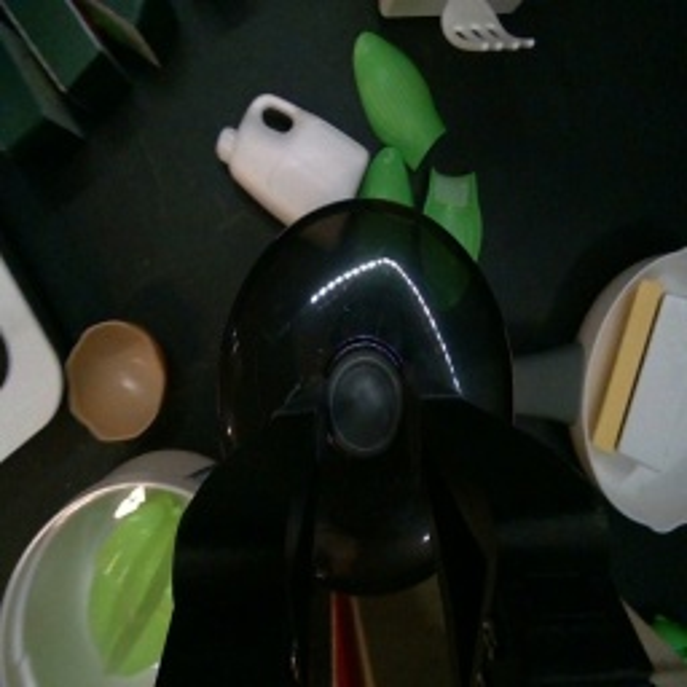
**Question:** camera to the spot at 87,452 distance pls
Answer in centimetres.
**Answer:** 22.0 centimetres

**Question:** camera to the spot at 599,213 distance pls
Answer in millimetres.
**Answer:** 252 millimetres

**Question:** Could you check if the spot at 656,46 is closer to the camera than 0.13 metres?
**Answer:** no

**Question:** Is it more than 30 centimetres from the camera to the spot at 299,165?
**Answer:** no

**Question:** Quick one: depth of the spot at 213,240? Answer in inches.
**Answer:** 8.5 inches

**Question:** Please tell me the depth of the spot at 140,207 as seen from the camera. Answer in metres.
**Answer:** 0.210 metres

